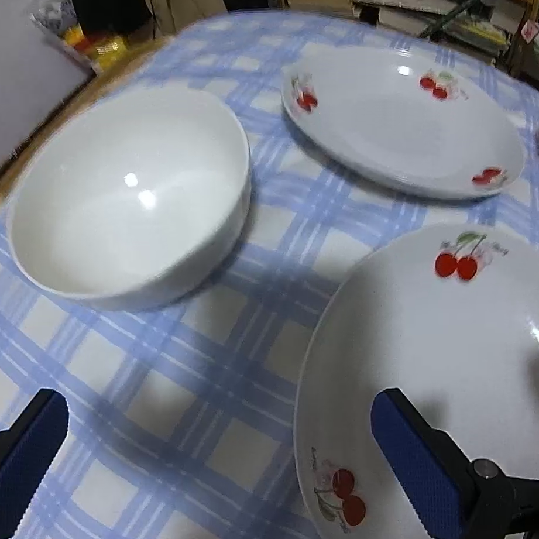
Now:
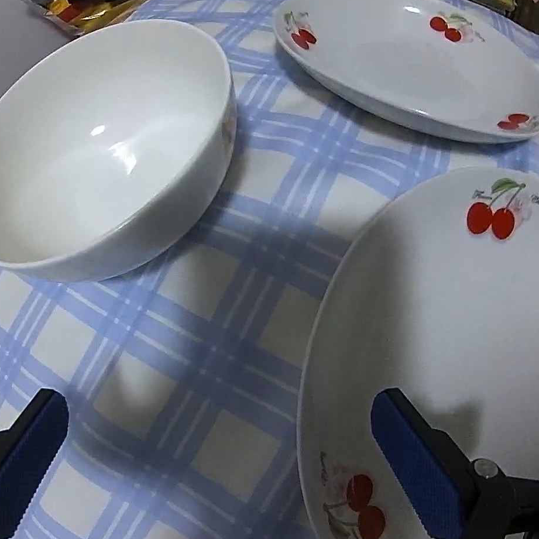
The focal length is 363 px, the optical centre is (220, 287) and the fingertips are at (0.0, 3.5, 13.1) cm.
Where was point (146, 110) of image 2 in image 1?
[172, 165]
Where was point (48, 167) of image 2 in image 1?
[84, 207]
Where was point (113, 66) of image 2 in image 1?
[145, 126]
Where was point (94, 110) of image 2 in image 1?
[126, 162]
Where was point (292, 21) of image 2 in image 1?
[298, 85]
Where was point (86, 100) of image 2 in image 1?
[119, 153]
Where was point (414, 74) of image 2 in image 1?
[401, 135]
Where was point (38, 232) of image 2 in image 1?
[80, 266]
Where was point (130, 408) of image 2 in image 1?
[156, 416]
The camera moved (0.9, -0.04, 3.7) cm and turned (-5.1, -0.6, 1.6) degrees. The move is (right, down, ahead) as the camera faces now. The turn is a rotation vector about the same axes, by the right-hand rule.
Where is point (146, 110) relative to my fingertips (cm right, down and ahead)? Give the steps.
Match in image 1: (172, 165)
Lens distortion: too large to triangulate
Depth by eye ≈ 17.6 cm
Right of the camera ≈ -4.0 cm
Down from the camera ≈ -9.6 cm
Offset = (right, down, depth) - fingertips = (-4.0, -9.6, 17.6) - (0.0, 3.5, 13.1) = (-4.0, -13.1, 4.5) cm
Between the fingers? no
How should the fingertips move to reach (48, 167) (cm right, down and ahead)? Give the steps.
Match in image 1: (84, 207)
Lens distortion: too large to triangulate
Depth by eye ≈ 17.9 cm
Right of the camera ≈ -9.6 cm
Down from the camera ≈ -6.7 cm
Offset = (right, down, depth) - fingertips = (-9.6, -6.7, 17.9) - (0.0, 3.5, 13.1) = (-9.6, -10.2, 4.8) cm
Between the fingers? no
